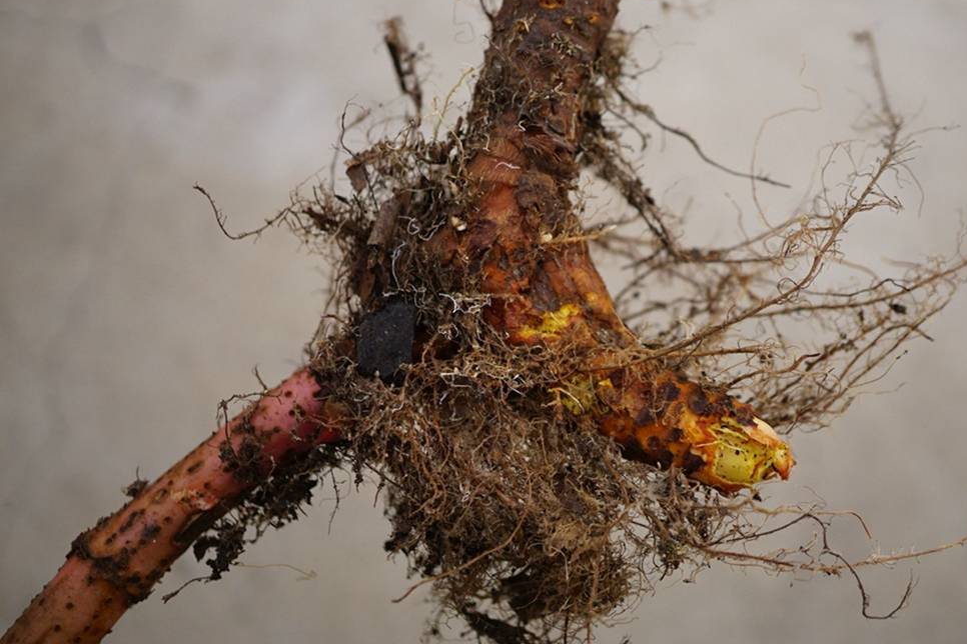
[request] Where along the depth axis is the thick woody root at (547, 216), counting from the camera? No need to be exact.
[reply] Maybe 24 centimetres.
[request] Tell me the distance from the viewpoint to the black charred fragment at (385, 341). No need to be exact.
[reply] Maybe 23 centimetres.
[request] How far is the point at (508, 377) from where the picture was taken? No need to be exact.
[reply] It's roughly 23 centimetres from the lens.
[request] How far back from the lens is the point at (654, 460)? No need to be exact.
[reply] 23 centimetres or so.
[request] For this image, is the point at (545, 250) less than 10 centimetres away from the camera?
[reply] No.
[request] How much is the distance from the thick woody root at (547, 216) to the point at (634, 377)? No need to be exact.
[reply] Around 3 centimetres.
